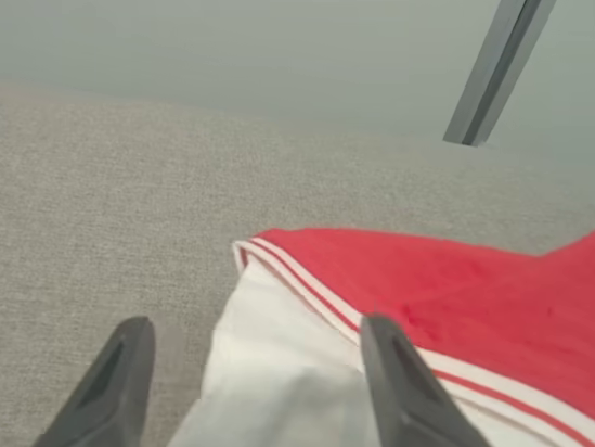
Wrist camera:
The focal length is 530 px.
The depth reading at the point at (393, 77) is 67.6 cm.
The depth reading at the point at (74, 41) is 61.5 cm.
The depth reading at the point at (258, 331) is 11.3 cm.
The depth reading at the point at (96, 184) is 25.9 cm.
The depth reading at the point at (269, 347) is 10.5 cm.
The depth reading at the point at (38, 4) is 59.0 cm.
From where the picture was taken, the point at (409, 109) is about 70.1 cm away.
